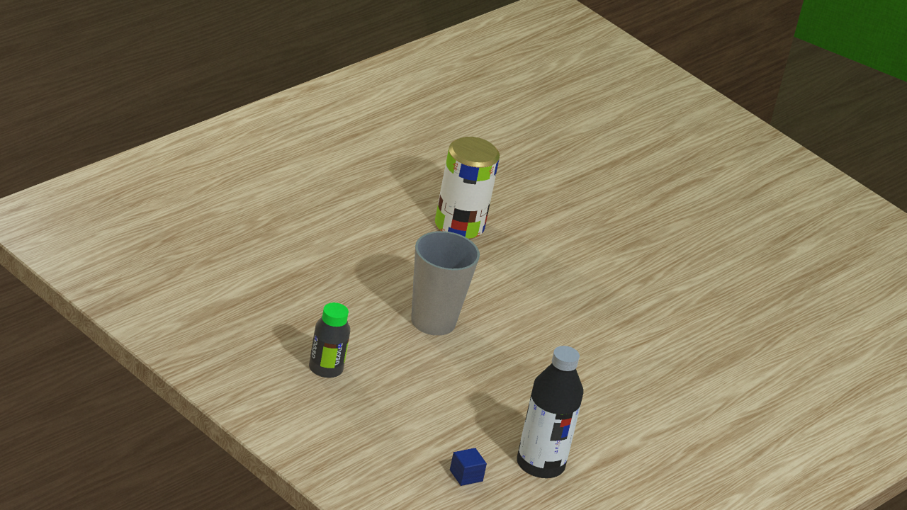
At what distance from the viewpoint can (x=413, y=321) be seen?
139.51 inches

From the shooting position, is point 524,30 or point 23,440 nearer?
point 524,30

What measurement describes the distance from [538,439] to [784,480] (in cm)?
31.8

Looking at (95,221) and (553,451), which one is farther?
(95,221)

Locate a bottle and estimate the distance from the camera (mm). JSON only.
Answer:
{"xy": [330, 341], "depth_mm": 3402}

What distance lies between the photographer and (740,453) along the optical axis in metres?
3.44

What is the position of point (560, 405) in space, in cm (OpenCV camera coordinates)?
(12.2, 17.2, 328.4)

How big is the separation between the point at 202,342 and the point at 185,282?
0.387ft

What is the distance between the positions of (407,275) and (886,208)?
725 mm

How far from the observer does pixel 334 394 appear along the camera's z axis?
3.41 m

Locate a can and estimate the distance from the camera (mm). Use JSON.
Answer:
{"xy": [467, 186], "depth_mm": 3657}

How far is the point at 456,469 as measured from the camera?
10.873 ft

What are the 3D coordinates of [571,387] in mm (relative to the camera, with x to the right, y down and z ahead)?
(135, 152, 3283)

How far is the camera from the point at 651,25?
5.10m

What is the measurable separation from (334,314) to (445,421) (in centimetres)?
18.4

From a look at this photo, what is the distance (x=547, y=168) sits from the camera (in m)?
3.88

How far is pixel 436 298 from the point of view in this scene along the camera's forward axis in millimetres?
3495

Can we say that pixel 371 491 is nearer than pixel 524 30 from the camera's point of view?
Yes

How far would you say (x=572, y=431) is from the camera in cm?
332.4
